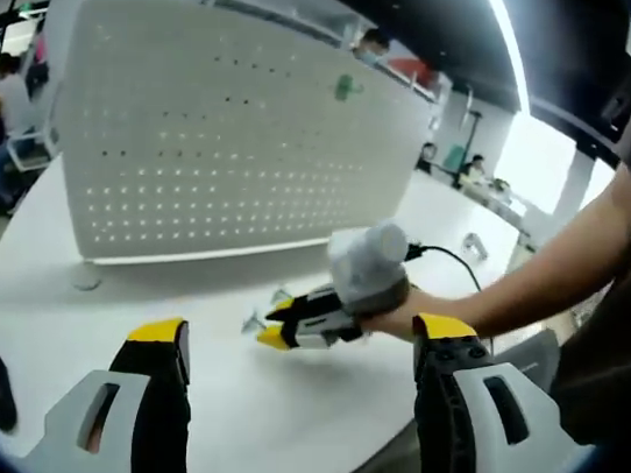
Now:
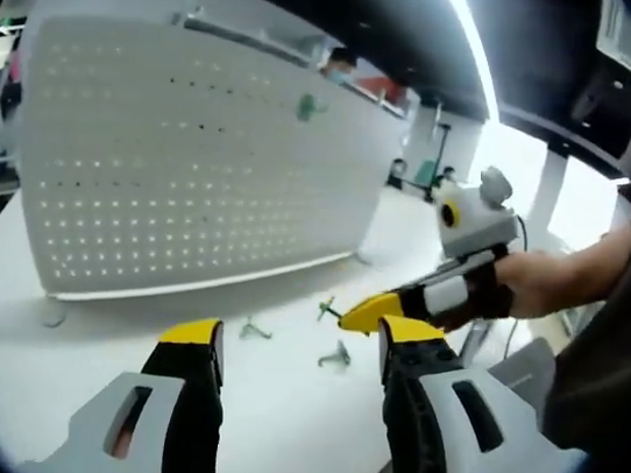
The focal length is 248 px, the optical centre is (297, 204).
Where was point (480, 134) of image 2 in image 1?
[510, 125]
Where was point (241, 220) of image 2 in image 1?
[278, 192]
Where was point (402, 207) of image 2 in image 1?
[430, 191]
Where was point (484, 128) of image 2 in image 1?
[515, 120]
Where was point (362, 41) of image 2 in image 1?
[395, 22]
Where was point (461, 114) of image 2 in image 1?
[492, 103]
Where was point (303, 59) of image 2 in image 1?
[335, 39]
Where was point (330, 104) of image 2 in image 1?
[362, 84]
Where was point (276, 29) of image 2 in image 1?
[307, 7]
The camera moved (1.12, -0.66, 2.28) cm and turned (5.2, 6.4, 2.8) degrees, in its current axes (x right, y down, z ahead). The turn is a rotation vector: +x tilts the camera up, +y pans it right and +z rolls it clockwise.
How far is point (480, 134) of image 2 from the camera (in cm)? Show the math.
Match in image 1: (510, 125)
Lens distortion: too large to triangulate
Estimated depth ≈ 384.3 cm
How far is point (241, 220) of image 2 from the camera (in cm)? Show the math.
Match in image 1: (278, 192)
Lens distortion: small
Corrected for the turn = (278, 192) rotated by (-5.2, -6.4, -2.8) degrees = (250, 216)
Parallax in x = 250 - 241 = 9 px, too small to triangulate
Estimated depth ≈ 37.9 cm
